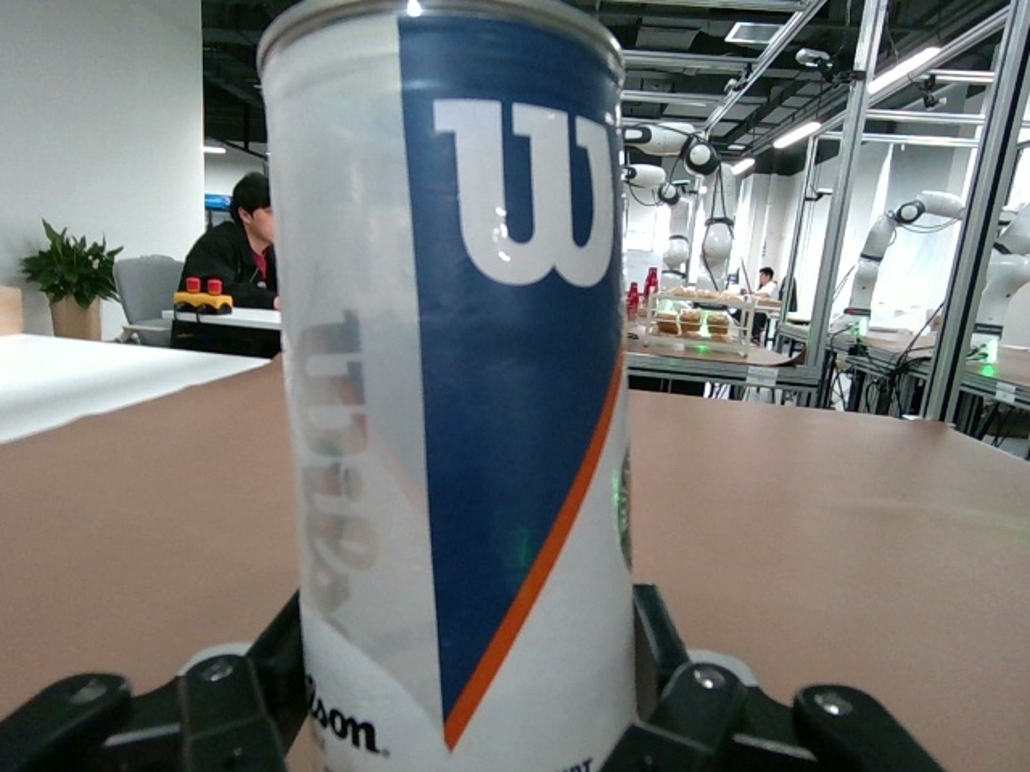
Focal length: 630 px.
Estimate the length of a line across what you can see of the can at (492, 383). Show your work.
True span ≈ 6.4 cm
Endpoints: (288, 392), (625, 378)
Span in pixels = √((625 - 288)² + (392 - 378)²) = 337 px
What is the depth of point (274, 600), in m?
0.374
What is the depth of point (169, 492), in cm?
52.0
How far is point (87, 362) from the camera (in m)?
1.037
